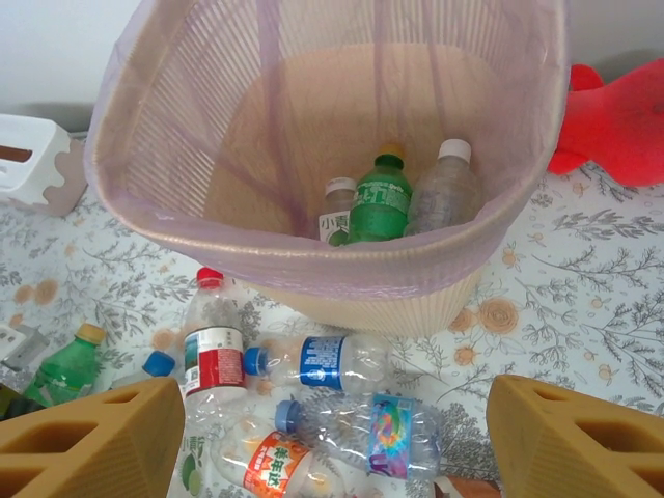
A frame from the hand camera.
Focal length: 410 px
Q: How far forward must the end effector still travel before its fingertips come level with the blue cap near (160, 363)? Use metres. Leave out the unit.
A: 0.288
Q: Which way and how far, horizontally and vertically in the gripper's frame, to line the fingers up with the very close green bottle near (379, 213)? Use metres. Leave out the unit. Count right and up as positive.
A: 0.044, -0.073
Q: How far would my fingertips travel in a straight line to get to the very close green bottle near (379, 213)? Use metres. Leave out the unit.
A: 0.314
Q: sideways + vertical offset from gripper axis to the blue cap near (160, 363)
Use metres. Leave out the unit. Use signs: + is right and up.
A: -0.197, -0.250
